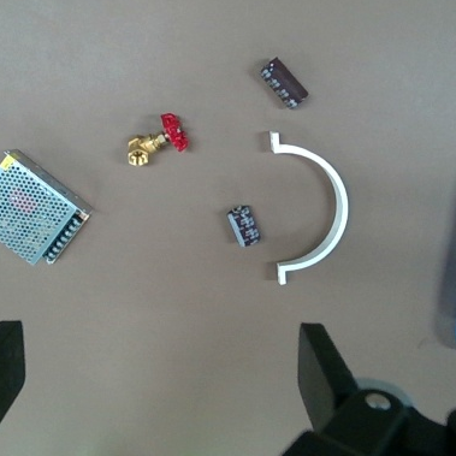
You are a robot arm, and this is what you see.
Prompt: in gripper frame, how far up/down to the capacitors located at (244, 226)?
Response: Down: 1.7 inches.

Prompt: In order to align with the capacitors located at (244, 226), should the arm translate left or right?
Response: Right.

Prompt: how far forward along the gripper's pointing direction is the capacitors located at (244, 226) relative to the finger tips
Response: 16.8 inches.

